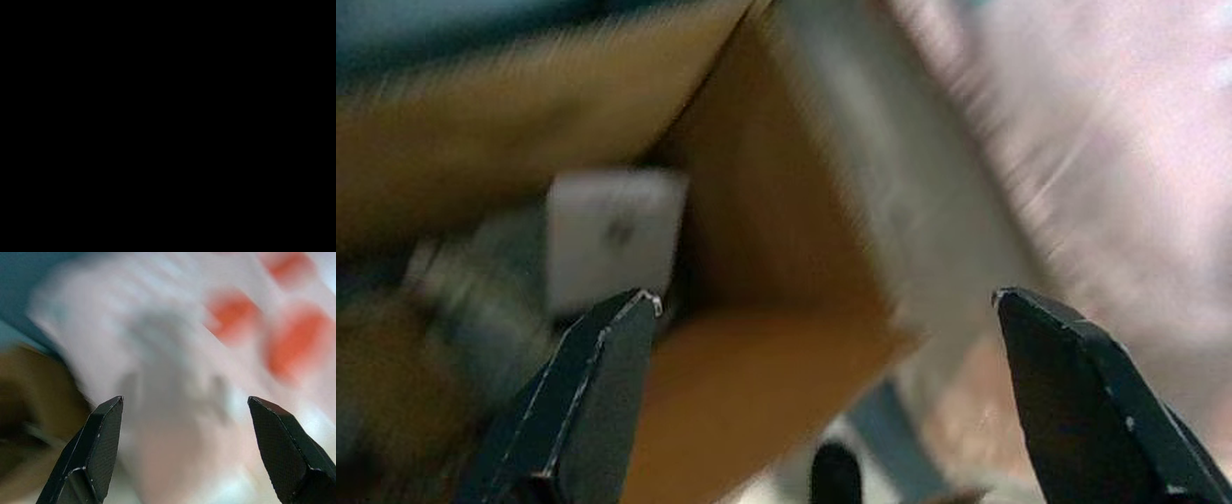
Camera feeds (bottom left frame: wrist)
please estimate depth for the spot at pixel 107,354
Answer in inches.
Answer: approx. 8.7 inches
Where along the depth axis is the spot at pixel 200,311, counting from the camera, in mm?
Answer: approx. 208 millimeters
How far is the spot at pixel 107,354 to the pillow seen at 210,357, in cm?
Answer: approx. 10.4 centimeters
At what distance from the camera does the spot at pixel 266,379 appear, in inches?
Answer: approx. 7.6 inches
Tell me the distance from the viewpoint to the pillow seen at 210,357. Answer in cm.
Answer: approx. 19.5 centimeters
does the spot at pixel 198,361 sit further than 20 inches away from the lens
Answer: no
